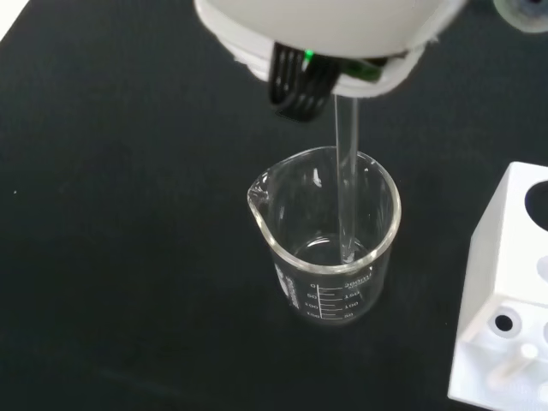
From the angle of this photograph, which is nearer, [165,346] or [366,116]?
[165,346]

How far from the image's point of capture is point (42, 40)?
1.540 ft

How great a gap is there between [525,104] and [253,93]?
0.20 m

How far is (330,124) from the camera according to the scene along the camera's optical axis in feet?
1.28

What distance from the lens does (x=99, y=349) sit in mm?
326

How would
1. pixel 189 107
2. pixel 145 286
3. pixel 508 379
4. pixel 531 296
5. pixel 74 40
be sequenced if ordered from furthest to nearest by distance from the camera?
pixel 74 40 > pixel 189 107 > pixel 145 286 > pixel 508 379 > pixel 531 296

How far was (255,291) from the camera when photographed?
13.13 inches

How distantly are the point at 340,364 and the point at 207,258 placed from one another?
11.0 cm

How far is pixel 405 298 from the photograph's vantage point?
0.32 m

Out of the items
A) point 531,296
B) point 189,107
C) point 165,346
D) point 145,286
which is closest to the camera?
point 531,296

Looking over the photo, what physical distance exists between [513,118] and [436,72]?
2.65 inches

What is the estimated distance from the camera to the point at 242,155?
1.267ft

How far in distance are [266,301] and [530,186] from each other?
0.540ft

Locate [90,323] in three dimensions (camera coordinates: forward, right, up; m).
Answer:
(0.335, -0.118, -0.074)

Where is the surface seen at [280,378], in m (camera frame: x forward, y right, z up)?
(0.306, 0.002, -0.101)

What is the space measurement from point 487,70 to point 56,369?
0.37 metres

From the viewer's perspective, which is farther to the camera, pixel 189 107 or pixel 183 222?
pixel 189 107

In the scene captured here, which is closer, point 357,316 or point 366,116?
point 357,316

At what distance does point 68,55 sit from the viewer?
0.46 m

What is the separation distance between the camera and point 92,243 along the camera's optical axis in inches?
14.30

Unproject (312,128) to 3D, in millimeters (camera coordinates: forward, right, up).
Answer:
(391, 27, 59)

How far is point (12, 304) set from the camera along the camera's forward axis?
1.140 feet

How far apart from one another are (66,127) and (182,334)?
201 mm
